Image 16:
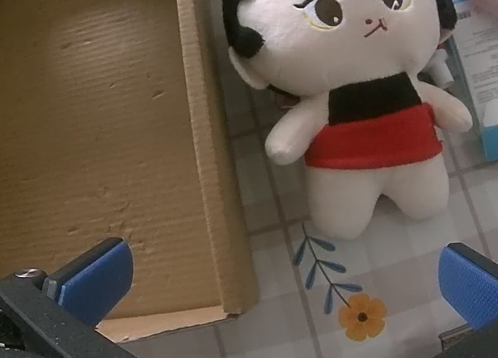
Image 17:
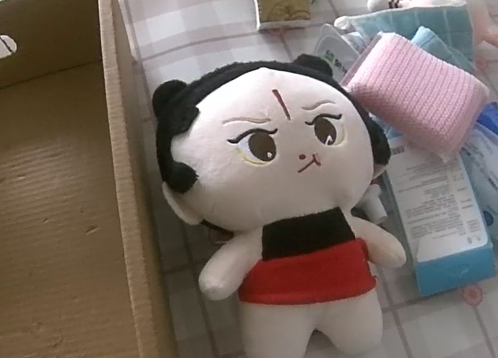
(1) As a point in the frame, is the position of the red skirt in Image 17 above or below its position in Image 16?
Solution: Below.
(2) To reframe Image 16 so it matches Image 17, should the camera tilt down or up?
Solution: Up.
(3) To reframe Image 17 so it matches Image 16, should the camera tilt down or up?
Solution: Down.
